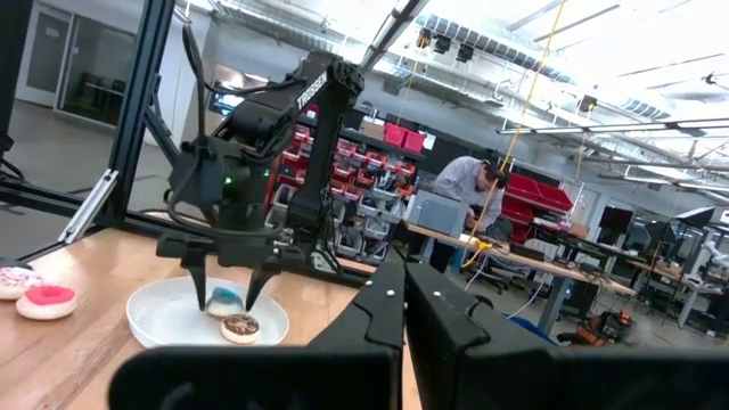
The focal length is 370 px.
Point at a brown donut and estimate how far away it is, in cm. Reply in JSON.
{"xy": [239, 328], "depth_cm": 46.0}
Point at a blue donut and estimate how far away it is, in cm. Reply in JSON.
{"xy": [224, 298], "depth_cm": 51.9}
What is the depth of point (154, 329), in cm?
40.6
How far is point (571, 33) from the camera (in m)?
3.602
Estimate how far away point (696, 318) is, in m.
3.907
